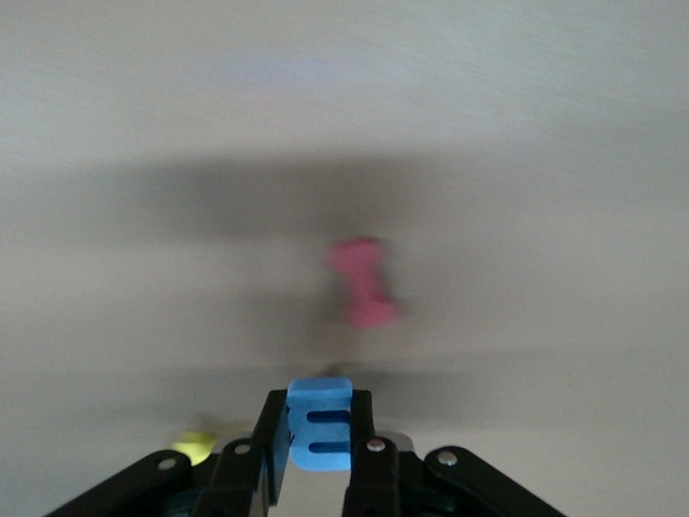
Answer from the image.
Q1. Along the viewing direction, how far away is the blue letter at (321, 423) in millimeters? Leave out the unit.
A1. 147

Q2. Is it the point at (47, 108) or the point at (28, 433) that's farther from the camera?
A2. point at (28, 433)

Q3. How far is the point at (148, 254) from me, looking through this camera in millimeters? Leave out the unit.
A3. 152

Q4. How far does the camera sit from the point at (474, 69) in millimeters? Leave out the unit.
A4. 129

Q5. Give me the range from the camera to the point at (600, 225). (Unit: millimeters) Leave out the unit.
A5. 142

